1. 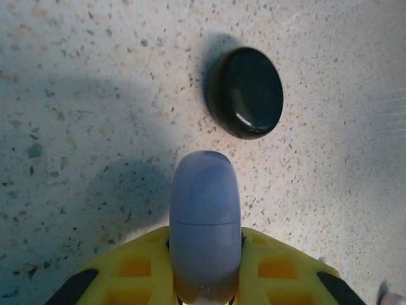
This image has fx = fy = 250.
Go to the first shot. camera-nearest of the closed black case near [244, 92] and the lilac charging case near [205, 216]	the lilac charging case
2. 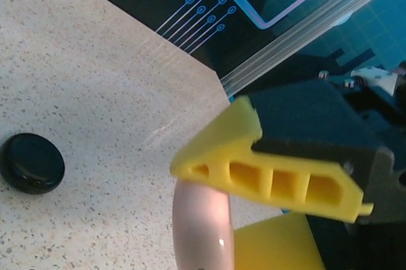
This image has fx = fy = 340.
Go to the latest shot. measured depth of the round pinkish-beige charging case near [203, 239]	4.5 in
